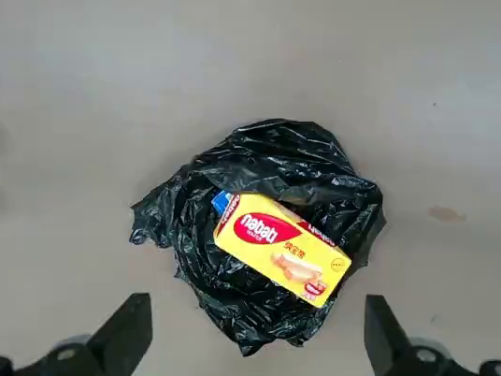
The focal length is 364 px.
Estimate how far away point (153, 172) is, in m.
0.609
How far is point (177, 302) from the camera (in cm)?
66.1
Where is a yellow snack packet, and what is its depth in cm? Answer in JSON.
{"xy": [282, 247], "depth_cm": 55.0}
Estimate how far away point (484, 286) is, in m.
0.676
